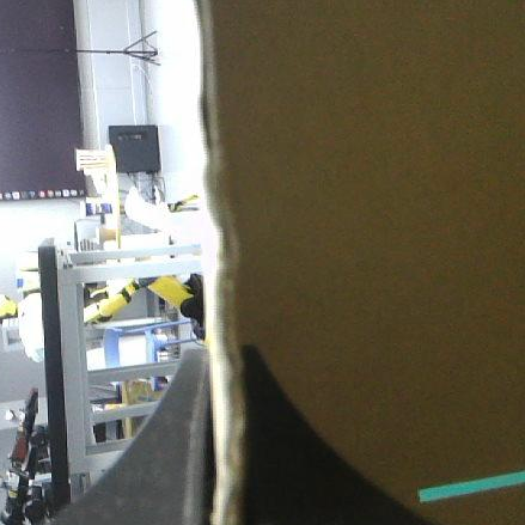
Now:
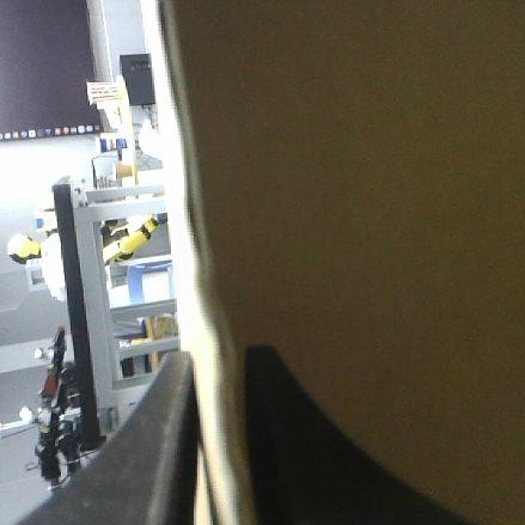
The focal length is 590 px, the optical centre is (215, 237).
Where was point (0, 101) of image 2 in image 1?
out of view
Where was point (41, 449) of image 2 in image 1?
[7, 515]
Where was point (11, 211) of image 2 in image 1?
out of view
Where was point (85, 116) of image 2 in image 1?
[71, 181]
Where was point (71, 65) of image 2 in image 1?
[60, 133]
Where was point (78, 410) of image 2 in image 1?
[48, 475]
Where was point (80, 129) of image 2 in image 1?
[65, 193]
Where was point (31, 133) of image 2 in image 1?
[15, 195]
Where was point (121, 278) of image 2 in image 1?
[97, 340]
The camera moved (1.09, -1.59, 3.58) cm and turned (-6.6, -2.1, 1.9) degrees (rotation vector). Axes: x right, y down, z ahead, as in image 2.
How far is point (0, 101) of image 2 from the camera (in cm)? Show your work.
Same point in image 1: out of view, so can't triangulate
Depth by eye: about 517.1 cm
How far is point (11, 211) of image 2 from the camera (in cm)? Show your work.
Same point in image 1: out of view, so can't triangulate
Depth by eye: about 528.5 cm
